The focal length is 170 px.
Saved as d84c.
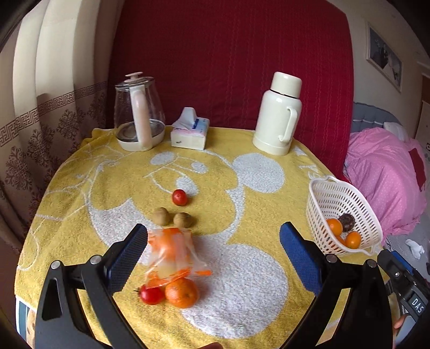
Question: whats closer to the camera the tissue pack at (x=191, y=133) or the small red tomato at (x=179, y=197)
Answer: small red tomato

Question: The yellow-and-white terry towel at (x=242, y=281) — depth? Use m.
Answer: 0.191

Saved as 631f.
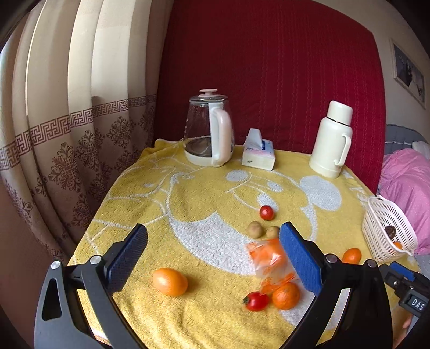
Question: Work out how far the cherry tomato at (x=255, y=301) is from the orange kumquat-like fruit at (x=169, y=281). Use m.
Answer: 0.105

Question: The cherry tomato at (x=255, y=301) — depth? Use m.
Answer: 0.150

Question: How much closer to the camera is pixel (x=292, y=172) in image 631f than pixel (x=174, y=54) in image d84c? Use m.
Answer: 0.283

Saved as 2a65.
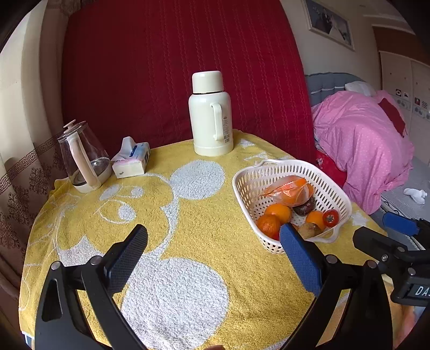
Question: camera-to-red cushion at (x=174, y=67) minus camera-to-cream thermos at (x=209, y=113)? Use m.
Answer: 0.390

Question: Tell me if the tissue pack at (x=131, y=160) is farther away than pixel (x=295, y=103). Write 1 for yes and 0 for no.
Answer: 0

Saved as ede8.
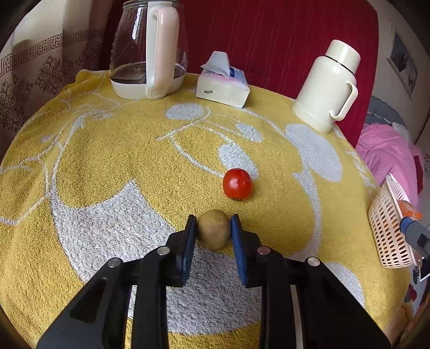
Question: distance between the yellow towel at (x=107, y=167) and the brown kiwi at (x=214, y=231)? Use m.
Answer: 0.121

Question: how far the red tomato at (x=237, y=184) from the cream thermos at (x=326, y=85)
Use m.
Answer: 0.337

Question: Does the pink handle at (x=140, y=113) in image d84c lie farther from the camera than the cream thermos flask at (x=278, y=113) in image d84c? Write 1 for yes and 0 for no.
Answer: 0

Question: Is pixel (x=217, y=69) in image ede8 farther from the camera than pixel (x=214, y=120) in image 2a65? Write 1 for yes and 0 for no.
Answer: 0

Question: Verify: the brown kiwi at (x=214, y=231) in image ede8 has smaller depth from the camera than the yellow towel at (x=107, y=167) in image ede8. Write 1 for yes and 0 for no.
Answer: 1

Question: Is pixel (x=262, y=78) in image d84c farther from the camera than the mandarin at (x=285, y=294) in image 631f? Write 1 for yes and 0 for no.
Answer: 1

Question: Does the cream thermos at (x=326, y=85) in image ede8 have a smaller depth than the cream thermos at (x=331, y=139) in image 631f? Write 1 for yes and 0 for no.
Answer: 1

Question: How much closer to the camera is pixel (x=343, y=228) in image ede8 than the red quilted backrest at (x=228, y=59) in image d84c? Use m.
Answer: 0.614

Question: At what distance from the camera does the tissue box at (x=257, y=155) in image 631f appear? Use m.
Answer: 0.450

